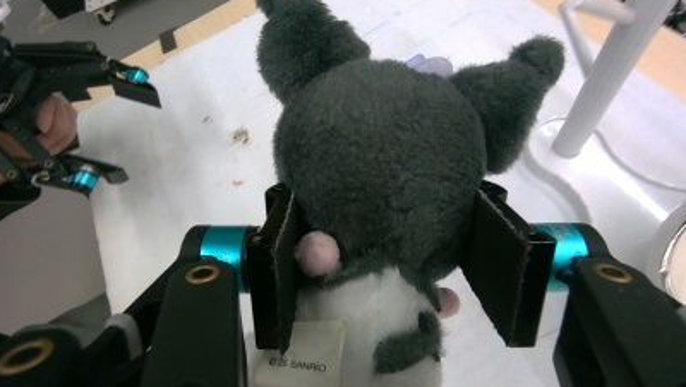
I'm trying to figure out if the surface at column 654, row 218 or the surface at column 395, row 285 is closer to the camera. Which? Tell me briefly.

It's the surface at column 395, row 285.

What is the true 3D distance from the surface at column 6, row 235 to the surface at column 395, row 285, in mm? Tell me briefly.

~1570 mm

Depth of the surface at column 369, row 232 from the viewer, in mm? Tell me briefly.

Roughly 84 mm from the viewpoint.

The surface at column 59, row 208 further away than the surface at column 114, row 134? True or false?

true

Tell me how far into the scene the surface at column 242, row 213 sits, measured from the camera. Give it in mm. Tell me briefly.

That's 335 mm.

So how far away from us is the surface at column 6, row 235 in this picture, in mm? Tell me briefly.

I'd estimate 1194 mm.

